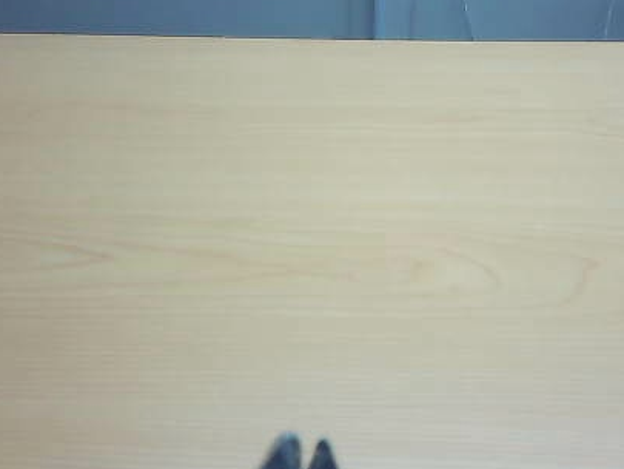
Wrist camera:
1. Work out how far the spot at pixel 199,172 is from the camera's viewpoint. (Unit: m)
That's 0.504 m.
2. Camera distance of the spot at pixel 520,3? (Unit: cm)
Approximately 200.6 cm.
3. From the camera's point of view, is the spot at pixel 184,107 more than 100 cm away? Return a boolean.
false
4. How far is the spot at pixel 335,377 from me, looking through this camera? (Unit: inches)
About 13.0 in.
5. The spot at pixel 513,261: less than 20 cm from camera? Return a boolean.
false
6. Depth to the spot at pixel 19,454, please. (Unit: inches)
I'd estimate 12.1 in.
